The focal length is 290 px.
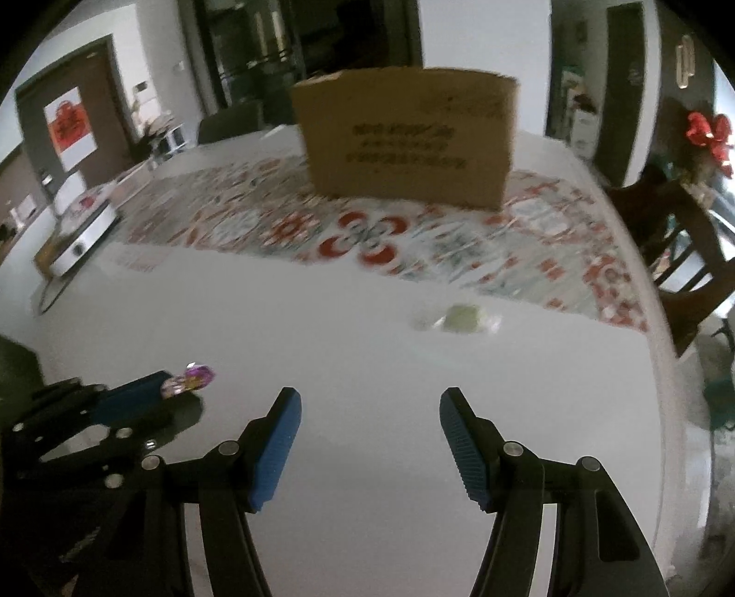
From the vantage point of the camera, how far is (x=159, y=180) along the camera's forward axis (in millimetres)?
671

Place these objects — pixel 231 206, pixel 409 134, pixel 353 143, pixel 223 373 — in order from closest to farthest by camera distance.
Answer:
pixel 223 373, pixel 409 134, pixel 353 143, pixel 231 206

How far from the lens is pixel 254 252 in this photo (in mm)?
283

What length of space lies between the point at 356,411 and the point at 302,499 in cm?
6.3

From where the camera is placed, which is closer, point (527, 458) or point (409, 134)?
point (527, 458)

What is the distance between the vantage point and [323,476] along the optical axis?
5.32 inches

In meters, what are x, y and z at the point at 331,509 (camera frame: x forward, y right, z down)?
(0.122, -0.020, 0.112)

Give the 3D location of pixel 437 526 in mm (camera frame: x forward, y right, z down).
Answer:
(109, 36, 116)

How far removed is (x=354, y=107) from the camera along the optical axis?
0.790 ft

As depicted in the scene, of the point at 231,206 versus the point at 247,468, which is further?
the point at 231,206

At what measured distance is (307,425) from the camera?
0.517 ft

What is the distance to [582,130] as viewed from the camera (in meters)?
2.103

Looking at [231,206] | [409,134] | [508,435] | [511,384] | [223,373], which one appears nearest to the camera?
[508,435]

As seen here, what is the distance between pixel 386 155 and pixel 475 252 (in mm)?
137

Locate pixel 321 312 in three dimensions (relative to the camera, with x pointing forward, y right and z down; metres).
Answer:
(0.216, -0.035, 0.011)

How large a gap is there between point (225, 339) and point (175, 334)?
6.3 cm

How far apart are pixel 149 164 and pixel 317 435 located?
8.570 ft

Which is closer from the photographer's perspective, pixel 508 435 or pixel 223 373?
pixel 508 435

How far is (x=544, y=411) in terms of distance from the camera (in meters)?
0.142

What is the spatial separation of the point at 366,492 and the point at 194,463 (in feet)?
0.323

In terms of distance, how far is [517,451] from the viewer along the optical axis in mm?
67

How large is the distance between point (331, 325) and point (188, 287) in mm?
179

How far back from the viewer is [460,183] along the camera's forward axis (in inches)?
10.78
